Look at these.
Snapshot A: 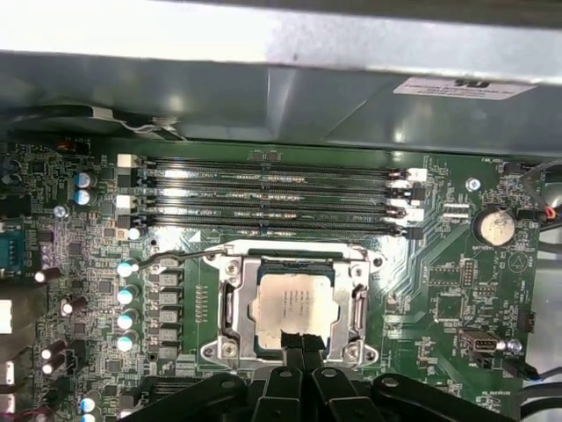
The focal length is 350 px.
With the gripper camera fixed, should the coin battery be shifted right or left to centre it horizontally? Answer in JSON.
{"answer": "left"}
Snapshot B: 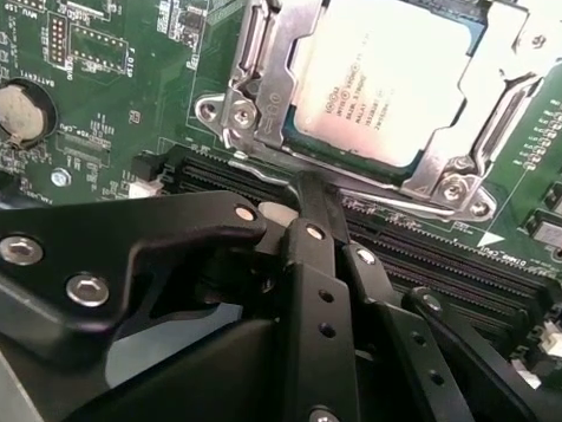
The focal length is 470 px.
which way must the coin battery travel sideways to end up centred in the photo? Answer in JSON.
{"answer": "right"}
